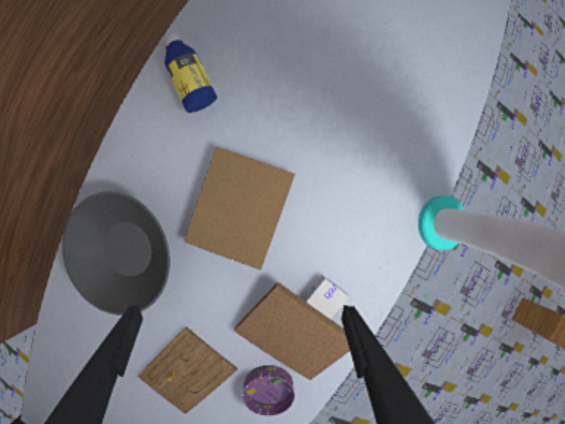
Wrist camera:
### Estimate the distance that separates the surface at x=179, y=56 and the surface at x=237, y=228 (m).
0.269

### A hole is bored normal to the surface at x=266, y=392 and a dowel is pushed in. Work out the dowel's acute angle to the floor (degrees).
90

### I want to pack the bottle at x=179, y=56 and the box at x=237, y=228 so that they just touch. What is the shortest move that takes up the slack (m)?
0.070

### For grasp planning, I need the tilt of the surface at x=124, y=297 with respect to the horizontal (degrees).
50

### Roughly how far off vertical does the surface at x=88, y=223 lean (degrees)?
41

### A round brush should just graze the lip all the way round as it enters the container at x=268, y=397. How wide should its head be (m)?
0.084

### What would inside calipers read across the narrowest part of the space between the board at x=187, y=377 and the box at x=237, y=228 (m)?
0.143

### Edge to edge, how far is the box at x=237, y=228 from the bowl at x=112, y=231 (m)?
0.029

